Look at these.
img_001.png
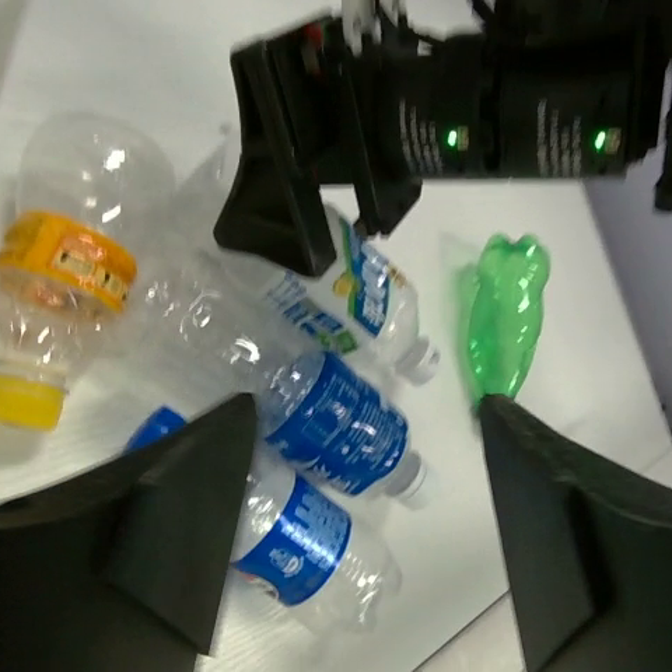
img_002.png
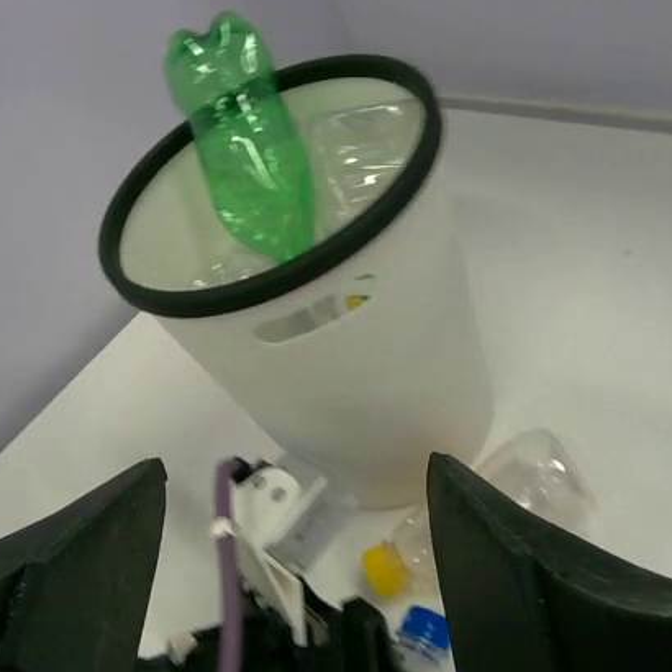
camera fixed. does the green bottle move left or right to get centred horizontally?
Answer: Right
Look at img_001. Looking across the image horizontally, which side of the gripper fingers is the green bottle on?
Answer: Right
